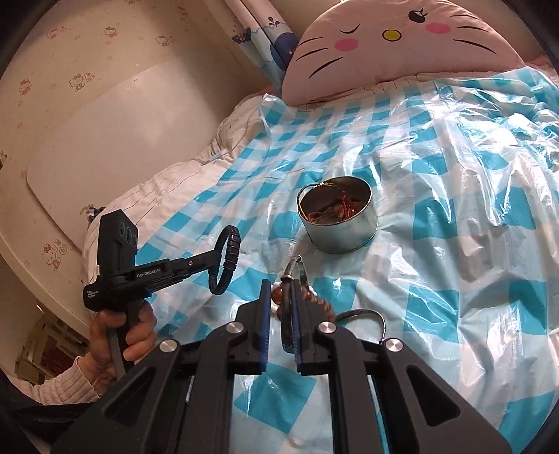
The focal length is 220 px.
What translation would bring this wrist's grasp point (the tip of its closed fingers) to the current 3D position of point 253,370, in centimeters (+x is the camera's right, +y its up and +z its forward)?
(-1.1, -1.3, -6.2)

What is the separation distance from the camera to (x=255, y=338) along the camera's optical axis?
76 mm

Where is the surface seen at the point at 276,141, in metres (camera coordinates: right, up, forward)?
(-0.015, 0.323, 0.697)

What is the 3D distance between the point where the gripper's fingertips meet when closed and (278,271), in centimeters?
15.4

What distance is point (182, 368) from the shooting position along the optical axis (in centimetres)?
6.2

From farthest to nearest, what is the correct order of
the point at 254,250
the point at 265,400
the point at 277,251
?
the point at 254,250
the point at 277,251
the point at 265,400

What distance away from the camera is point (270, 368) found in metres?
0.168

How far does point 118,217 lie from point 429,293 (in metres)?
0.339

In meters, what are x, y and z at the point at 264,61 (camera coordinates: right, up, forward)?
(-0.077, 0.826, 0.778)

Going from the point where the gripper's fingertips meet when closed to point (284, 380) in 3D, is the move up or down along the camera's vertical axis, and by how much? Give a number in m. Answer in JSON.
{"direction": "down", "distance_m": 0.087}

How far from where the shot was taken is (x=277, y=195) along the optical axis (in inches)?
16.13

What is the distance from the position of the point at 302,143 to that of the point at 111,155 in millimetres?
755

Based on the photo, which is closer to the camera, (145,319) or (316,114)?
(145,319)

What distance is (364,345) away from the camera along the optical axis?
7.3 cm

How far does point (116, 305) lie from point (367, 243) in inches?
12.07

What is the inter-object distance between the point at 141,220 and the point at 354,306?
20.06 inches

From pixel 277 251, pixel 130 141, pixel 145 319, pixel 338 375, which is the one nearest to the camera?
pixel 338 375

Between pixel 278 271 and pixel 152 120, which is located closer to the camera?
pixel 278 271

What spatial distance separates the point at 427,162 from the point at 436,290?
0.655ft

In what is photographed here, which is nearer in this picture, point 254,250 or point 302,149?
point 254,250

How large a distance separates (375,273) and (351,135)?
1.319ft

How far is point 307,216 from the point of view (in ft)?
0.972

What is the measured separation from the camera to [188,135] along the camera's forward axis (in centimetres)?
87.4

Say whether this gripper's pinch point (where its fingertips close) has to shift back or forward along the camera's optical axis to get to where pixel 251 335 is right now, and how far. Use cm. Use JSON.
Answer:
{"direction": "back", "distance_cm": 5.1}

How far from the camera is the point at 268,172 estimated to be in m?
0.518

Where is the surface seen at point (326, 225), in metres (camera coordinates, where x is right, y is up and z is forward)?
(0.051, 0.010, 0.235)

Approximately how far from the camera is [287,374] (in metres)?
0.156
